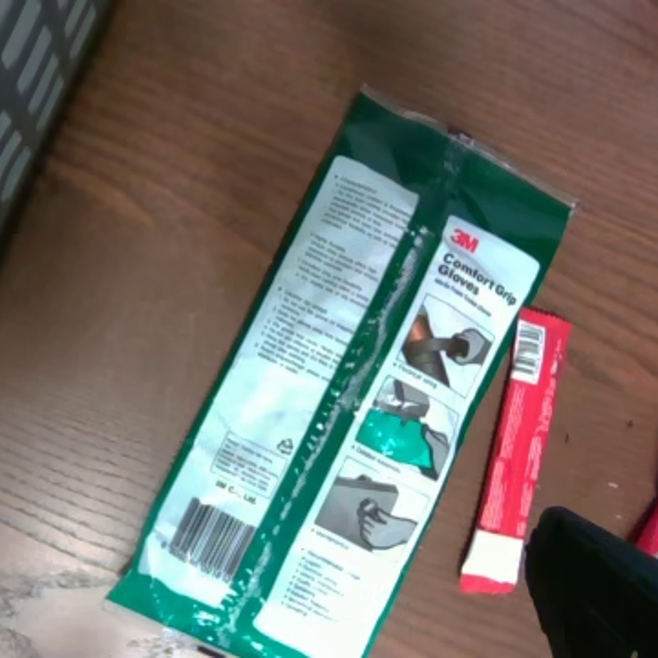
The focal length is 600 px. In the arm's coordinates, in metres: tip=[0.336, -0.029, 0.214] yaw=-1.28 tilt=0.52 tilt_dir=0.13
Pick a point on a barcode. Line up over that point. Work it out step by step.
Barcode: at (212, 538)
Going straight down, the gripper lands at: (206, 419)
Offset right in the picture ≈ 0.005 m
Offset up in the picture ≈ -0.060 m
Picture right, in the arm's axes = (cos(yaw), sin(yaw)) = (cos(-1.28), sin(-1.28)) = (0.287, -0.958)
Picture up, in the arm's axes = (-sin(yaw), cos(yaw)) = (0.958, 0.287)
Move = offset right × picture right + offset up × picture up = 0.005 × (0.287, -0.958) + (-0.060) × (0.958, 0.287) = (-0.056, -0.022) m
New position = tip + move = (0.336, -0.029) + (-0.056, -0.022) = (0.280, -0.051) m
Distance to move = √((-0.056)² + (-0.022)²) = 0.060 m
Already lined up (within 0.02 m)? 0.060 ≥ 0.02, so no
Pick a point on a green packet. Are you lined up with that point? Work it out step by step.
Green packet: at (289, 514)
Going straight down, the gripper lands at: (206, 419)
Offset right in the picture ≈ 0.044 m
Offset up in the picture ≈ -0.048 m
Picture right, in the arm's axes = (cos(yaw), sin(yaw)) = (cos(-1.28), sin(-1.28)) = (0.287, -0.958)
Picture up, in the arm's axes = (-sin(yaw), cos(yaw)) = (0.958, 0.287)
Move = offset right × picture right + offset up × picture up = 0.044 × (0.287, -0.958) + (-0.048) × (0.958, 0.287) = (-0.033, -0.056) m
New position = tip + move = (0.336, -0.029) + (-0.033, -0.056) = (0.303, -0.085) m
Distance to move = √((-0.033)² + (-0.056)²) = 0.065 m
Lined up (within 0.02 m)? 0.065 ≥ 0.02, so no
